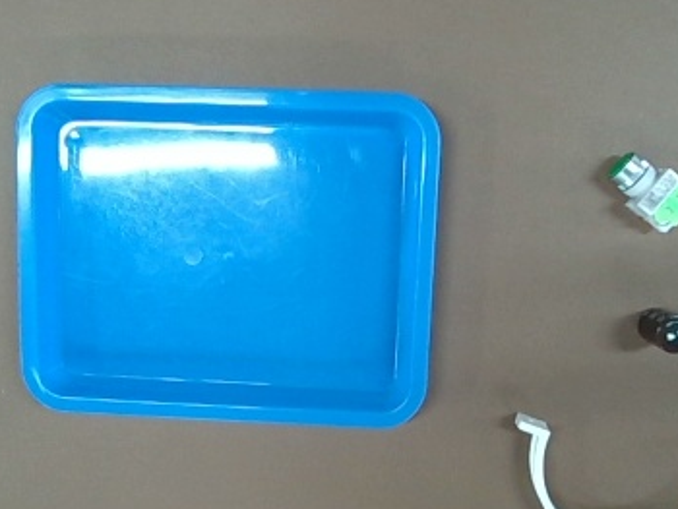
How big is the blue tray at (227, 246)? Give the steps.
Actual size ≈ 33.2 cm
Edge pixels: (20, 249), (433, 260)
Apparent size = √((433 − 20)² + (260 − 249)²) = 413 px
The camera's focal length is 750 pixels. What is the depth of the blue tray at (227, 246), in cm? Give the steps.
Depth = focal length × actual size / apparent size = 750 × 33.2 / 413 = 60.3 cm
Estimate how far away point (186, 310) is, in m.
0.632
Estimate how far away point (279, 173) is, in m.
0.611
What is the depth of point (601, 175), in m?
0.599
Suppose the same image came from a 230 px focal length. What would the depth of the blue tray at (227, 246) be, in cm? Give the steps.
Depth = focal length × actual size / apparent size = 230 × 33.2 / 413 = 18.5 cm
